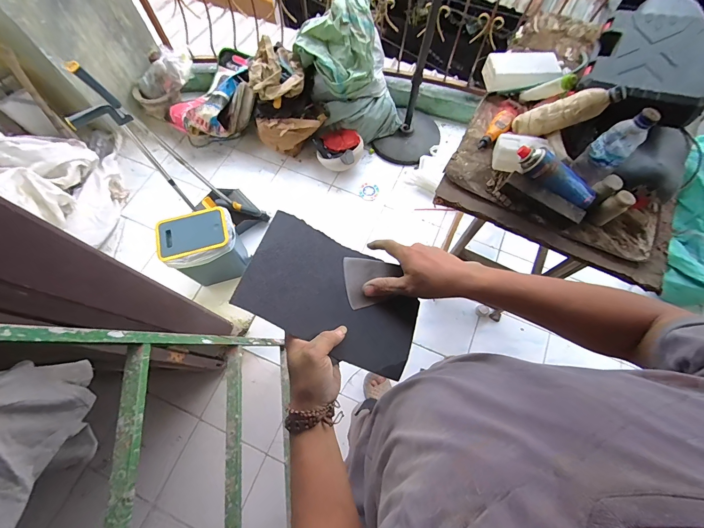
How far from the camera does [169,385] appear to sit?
3.912 ft

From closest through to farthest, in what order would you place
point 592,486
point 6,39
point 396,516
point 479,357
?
1. point 592,486
2. point 396,516
3. point 479,357
4. point 6,39

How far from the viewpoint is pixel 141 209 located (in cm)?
160.7

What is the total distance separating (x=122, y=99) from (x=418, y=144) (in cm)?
158.2

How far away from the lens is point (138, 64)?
1711 millimetres

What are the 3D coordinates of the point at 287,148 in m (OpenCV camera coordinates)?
(-0.324, -0.582, 1.614)

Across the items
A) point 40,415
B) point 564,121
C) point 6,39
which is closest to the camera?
point 40,415

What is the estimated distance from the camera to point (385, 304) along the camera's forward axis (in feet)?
1.362

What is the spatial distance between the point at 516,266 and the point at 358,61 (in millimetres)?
1235

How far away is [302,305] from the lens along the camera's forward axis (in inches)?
14.75

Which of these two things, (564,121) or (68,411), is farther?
(564,121)

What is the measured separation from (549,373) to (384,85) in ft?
5.331

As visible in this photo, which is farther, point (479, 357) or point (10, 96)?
point (10, 96)

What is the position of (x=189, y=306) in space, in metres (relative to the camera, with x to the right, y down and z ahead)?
(-0.425, 0.110, 0.839)

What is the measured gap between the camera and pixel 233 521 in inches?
28.65

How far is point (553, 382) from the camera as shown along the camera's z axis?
0.276 m

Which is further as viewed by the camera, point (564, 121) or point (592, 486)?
point (564, 121)

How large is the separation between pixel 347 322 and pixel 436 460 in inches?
7.21

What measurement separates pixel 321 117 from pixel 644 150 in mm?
1250

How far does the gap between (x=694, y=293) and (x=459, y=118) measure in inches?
56.52

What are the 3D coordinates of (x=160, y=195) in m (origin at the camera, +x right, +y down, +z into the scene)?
(-0.962, -0.344, 1.610)

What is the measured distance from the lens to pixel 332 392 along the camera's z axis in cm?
36.4

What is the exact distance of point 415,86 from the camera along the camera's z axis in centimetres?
151.7
